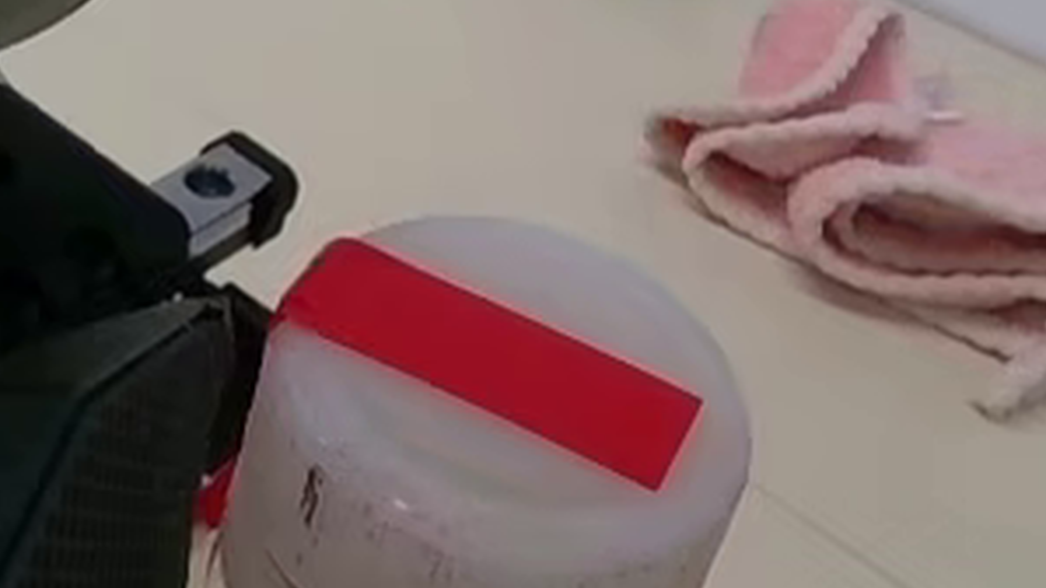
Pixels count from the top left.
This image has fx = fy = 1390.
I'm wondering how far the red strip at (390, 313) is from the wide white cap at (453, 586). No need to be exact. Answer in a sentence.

The distance is about 2 centimetres.

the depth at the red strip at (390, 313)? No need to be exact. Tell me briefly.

Looks like 11 centimetres.

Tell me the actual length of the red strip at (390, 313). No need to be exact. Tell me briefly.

Probably 3 centimetres.

